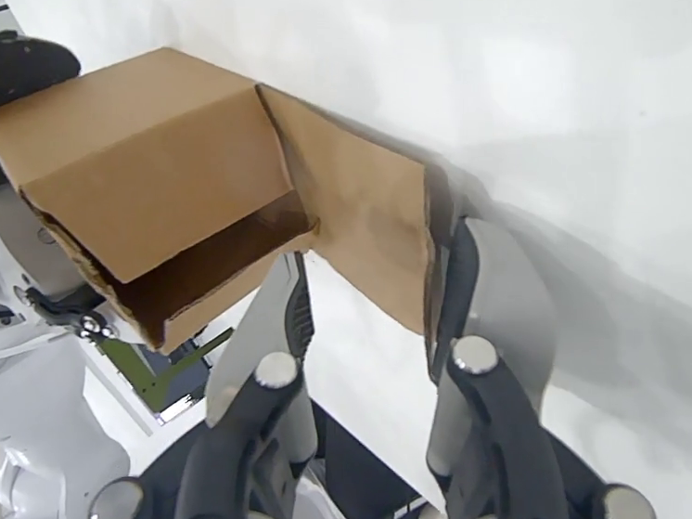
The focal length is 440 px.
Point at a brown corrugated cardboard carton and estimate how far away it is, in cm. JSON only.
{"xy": [170, 172], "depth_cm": 14.2}
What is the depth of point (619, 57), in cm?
6.6
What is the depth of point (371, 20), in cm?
10.1
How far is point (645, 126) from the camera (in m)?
0.07
